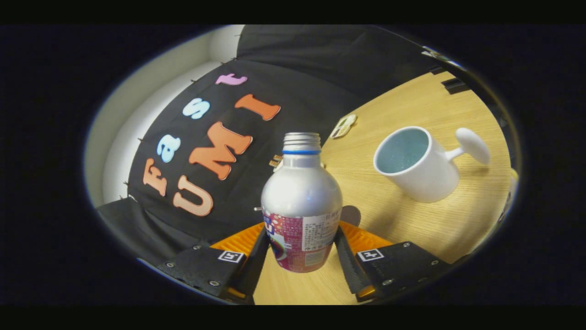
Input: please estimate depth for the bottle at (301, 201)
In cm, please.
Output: 9.3 centimetres
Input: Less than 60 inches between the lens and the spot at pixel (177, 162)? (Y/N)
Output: Y
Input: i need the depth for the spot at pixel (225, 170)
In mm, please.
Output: 689 millimetres
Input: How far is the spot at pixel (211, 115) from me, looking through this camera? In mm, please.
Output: 638 millimetres
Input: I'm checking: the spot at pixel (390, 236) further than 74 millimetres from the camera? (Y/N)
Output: Y
